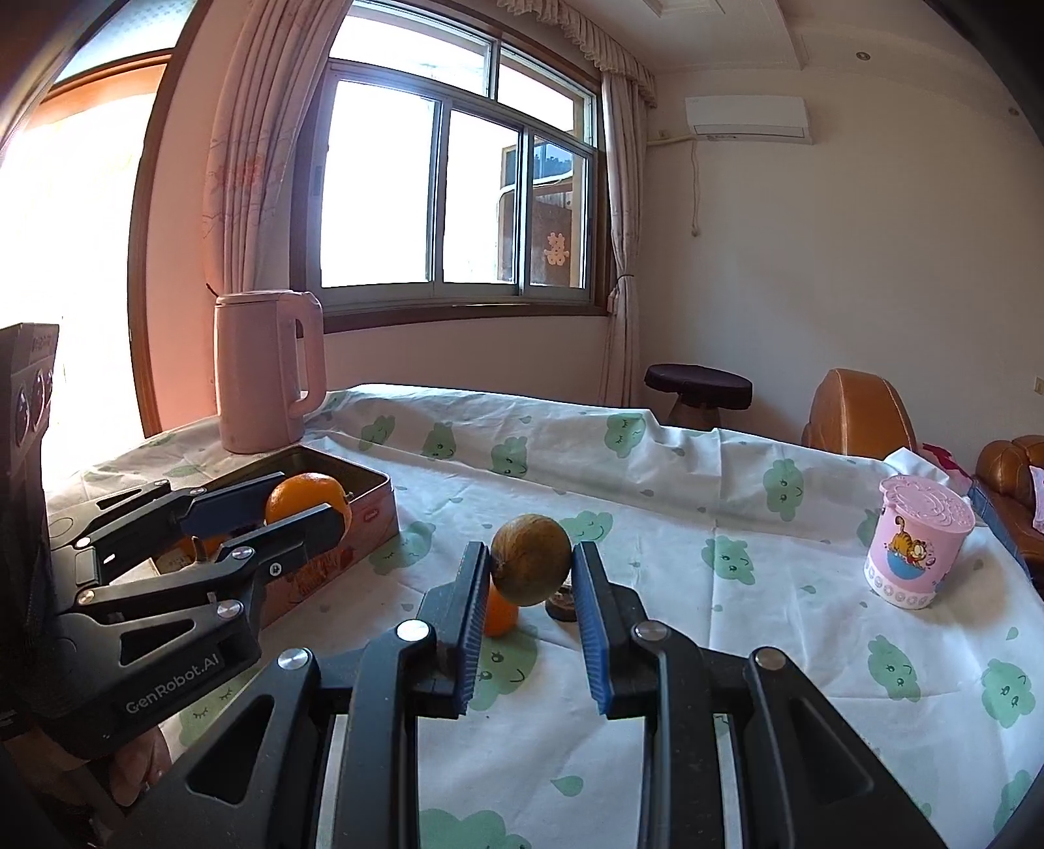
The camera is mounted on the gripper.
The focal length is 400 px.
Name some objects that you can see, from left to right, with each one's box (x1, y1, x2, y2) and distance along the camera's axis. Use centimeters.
1. pink electric kettle: [215, 290, 326, 454], 44.6 cm
2. small dark round object: [545, 583, 577, 622], 23.0 cm
3. pink curtain: [600, 73, 647, 408], 238.4 cm
4. black round stool: [645, 364, 752, 430], 184.0 cm

